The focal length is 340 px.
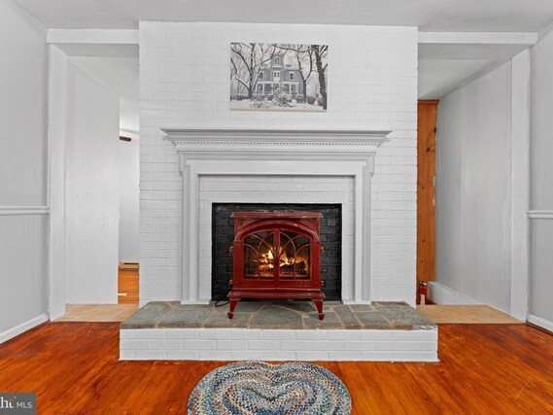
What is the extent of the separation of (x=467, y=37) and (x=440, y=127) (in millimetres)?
1484

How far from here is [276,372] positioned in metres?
1.96

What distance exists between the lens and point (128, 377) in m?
1.93

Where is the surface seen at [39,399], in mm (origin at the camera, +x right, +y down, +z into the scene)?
(-1170, 950, 1693)

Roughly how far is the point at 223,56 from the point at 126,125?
3.85 metres

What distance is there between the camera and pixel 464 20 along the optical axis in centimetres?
266

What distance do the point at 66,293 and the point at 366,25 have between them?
140 inches

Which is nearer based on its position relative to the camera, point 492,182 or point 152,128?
point 152,128

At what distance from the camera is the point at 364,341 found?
7.11 ft

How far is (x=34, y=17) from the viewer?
8.77 ft

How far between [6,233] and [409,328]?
2.82 metres

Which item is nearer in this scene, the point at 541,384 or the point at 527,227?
the point at 541,384

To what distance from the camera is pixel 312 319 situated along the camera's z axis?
2283 millimetres

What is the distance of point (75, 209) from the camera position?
3.42m

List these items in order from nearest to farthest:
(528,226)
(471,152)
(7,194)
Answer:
(7,194) < (528,226) < (471,152)

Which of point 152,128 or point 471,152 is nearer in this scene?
point 152,128

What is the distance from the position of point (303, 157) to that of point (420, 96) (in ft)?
7.57

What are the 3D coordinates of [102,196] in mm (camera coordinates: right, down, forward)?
(-1959, -120, 3857)

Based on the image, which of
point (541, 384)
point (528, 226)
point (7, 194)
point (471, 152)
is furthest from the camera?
point (471, 152)

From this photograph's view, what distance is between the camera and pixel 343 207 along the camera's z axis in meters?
2.76

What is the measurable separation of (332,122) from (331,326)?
1562 millimetres

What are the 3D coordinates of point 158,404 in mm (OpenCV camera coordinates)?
(-571, 959, 1660)

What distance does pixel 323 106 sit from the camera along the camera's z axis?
2.75 metres
